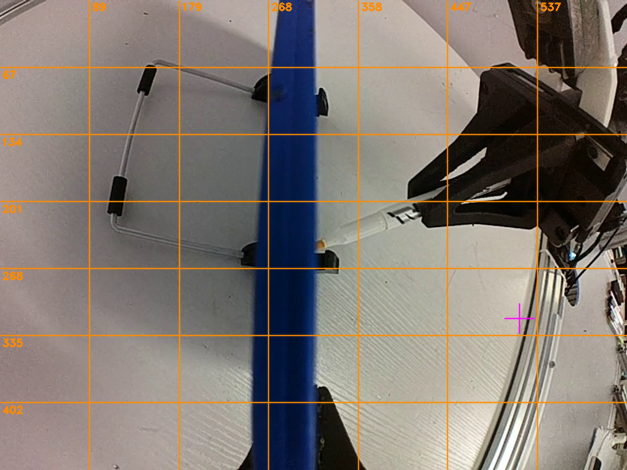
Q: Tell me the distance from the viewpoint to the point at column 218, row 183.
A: 25.4 centimeters
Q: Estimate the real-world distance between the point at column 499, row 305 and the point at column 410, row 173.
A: 20.2 centimeters
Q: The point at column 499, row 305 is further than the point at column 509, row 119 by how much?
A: 22.4 centimeters
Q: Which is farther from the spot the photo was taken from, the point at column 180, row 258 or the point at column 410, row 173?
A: the point at column 410, row 173
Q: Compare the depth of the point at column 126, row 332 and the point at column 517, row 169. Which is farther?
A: the point at column 126, row 332
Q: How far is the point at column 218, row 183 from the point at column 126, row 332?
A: 13.1 centimeters
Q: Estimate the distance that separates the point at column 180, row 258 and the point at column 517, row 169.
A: 21.3 centimeters
